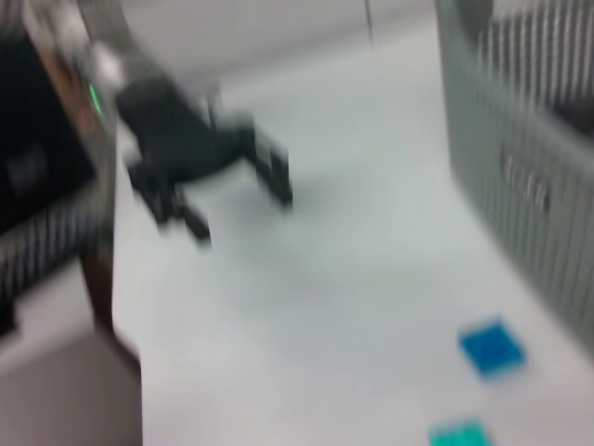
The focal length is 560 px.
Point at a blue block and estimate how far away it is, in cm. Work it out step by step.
Location: (489, 347)
Edges: (469, 358), (515, 341)
Span in pixels = √((515 - 469)² + (358 - 341)²) = 49 px
Real span ≈ 3.2 cm
Depth = focal length × real span / span in pixels = 560 × 3.2 / 49 = 36.6 cm
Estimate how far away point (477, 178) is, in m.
0.421
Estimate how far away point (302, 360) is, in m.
0.400
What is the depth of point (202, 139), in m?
0.382
